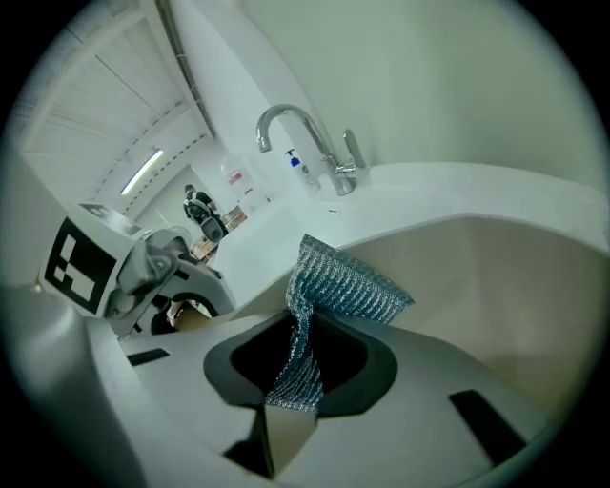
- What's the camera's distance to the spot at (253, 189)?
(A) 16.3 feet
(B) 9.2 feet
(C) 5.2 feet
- (C)
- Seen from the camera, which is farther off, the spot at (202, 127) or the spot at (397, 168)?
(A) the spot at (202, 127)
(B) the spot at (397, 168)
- (A)
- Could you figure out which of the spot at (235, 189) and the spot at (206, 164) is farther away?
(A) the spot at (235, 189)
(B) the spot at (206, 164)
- (B)
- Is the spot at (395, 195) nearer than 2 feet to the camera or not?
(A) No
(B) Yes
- (B)
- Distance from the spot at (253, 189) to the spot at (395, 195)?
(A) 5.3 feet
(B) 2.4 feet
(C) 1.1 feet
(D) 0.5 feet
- (A)
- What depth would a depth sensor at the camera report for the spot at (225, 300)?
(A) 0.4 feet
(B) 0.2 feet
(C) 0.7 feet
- (A)
